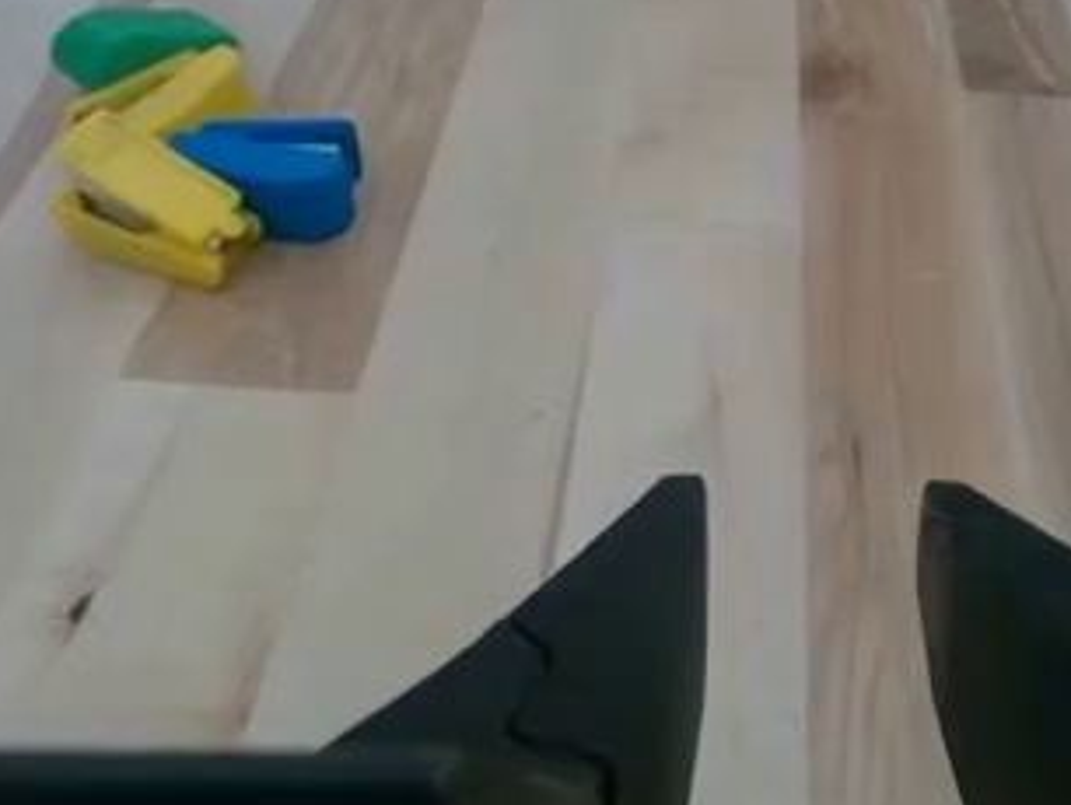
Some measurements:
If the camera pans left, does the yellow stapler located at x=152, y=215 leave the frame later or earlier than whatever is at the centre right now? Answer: Later.
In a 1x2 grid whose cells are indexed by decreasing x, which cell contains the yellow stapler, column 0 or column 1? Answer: Column 1.
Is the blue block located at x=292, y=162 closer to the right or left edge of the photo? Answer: Left.
